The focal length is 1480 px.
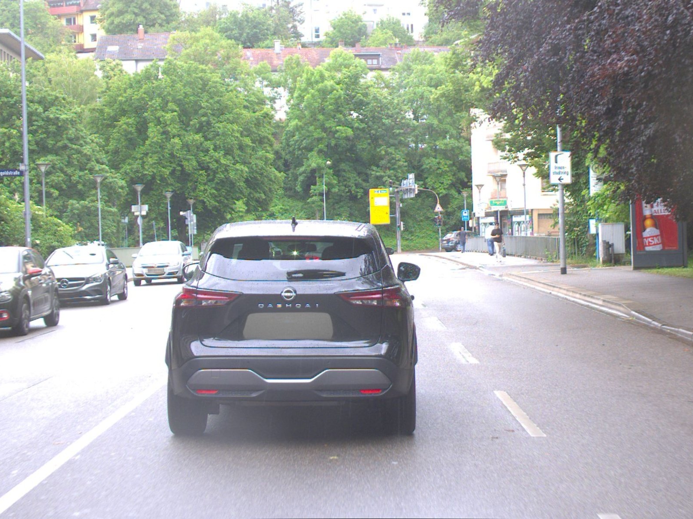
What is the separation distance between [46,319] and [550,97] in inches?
469

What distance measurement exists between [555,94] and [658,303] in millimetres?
10031

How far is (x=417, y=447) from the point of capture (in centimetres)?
1032

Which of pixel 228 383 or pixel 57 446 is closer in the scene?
pixel 228 383

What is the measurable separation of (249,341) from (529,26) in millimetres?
21744

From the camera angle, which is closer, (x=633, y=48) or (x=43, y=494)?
(x=43, y=494)

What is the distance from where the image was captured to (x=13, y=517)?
8.13 metres

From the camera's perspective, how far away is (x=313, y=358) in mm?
10034

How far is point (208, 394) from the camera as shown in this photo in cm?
1001

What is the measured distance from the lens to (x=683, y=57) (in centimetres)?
2241

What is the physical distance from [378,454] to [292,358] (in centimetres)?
95

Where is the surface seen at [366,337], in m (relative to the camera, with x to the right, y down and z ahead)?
(0.13, 0.53, 10.02)

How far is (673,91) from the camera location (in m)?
21.8

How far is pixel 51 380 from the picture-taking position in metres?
15.6

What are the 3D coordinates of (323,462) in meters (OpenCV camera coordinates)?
(-0.15, 1.35, 9.97)

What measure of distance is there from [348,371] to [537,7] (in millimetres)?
22030

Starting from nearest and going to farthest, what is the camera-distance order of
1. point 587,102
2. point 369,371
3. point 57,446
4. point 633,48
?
point 369,371 < point 57,446 < point 633,48 < point 587,102

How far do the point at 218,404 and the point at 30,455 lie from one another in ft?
4.43

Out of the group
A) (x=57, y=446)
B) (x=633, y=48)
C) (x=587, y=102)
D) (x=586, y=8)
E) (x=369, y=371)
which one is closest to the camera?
(x=369, y=371)

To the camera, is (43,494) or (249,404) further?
(249,404)

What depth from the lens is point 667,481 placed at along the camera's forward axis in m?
9.14

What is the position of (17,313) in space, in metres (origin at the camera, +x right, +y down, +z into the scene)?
(-5.37, 0.87, 24.28)

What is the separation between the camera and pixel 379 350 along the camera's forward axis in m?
9.95
